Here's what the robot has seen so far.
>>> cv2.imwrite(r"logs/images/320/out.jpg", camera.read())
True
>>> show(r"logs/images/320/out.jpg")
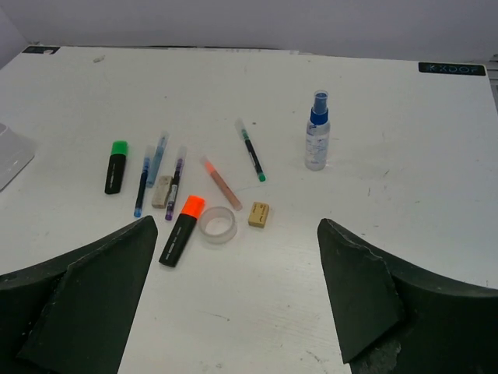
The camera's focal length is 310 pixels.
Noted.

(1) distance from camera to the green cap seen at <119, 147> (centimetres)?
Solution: The camera is 52.8 cm from the green cap seen at <119, 147>.
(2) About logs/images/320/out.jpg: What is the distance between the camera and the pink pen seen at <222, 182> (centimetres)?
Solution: 46.3 cm from the camera.
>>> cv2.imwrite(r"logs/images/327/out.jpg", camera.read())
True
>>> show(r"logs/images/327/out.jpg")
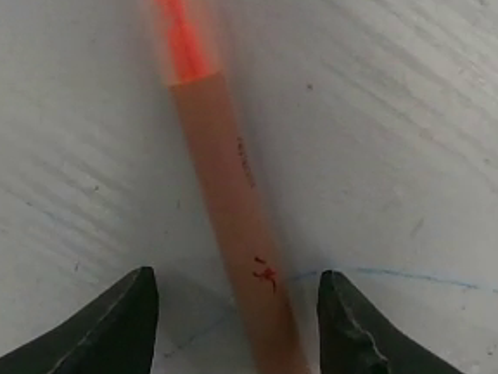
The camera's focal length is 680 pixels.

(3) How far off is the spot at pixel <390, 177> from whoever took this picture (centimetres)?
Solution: Close to 14.4 cm.
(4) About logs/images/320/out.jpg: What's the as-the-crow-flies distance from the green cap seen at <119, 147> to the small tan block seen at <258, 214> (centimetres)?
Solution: roughly 28.4 cm
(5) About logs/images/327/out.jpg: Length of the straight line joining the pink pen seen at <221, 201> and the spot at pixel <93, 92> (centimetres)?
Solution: Looks like 3.4 cm.
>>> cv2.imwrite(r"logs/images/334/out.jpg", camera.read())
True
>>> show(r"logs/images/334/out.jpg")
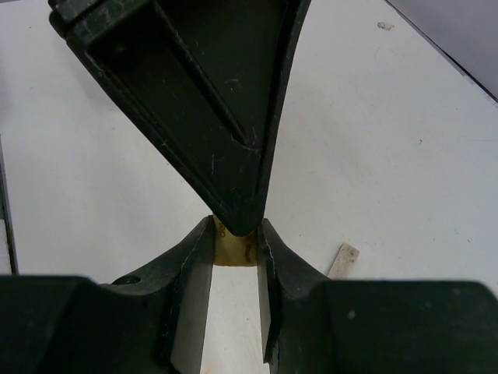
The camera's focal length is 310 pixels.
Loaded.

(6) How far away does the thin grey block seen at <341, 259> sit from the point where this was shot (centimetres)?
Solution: Its depth is about 33.7 cm.
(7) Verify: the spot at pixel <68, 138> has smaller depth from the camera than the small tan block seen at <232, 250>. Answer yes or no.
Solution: no
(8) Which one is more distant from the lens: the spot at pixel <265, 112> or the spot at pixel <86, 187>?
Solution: It's the spot at pixel <86, 187>.
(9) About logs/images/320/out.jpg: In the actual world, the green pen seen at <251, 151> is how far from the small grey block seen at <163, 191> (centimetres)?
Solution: About 15.2 cm apart.
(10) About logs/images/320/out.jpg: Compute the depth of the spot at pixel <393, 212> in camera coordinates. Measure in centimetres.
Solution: Its depth is about 40.7 cm.
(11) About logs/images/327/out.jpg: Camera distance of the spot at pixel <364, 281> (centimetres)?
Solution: 15.0 cm.
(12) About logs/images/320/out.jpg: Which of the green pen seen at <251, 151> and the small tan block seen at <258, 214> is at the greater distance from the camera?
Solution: The more distant is the green pen.
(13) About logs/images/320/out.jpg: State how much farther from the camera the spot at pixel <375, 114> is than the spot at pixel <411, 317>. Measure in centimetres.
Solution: Close to 44.8 cm.
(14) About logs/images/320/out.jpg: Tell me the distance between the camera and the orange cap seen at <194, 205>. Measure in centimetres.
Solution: Roughly 43.7 cm from the viewpoint.
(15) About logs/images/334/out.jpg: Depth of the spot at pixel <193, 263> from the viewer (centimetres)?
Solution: Depth: 9.0 cm.
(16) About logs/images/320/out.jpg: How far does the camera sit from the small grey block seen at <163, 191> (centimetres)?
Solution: 46.6 cm.
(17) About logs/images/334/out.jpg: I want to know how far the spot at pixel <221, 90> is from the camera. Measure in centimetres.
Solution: The spot at pixel <221, 90> sits about 9.5 cm away.
